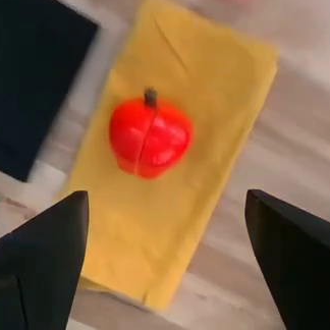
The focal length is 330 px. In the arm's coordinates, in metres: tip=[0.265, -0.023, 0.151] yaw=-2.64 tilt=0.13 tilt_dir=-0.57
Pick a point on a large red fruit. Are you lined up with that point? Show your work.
Large red fruit: pixel (150, 133)
Going straight down, the gripper lands at: (166, 132)
Error right in the image ≈ -0.011 m
Error up in the image ≈ -0.001 m
Image right, in the arm's axes = (cos(yaw), sin(yaw)) = (cos(-2.64), sin(-2.64)) = (-0.877, -0.481)
Image up, in the arm's axes = (-sin(yaw), cos(yaw)) = (0.481, -0.877)
Move = error right · image right + error up · image up = -0.011 · (-0.877, -0.481) + (-0.001) · (0.481, -0.877) = (0.009, 0.006) m
Goal = tip + move = (0.265, -0.023) + (0.009, 0.006) = (0.274, -0.017) m
Distance to move = √(0.009² + 0.006²) = 0.011 m
Lined up (within 0.02 m)? 0.011 < 0.02, so yes
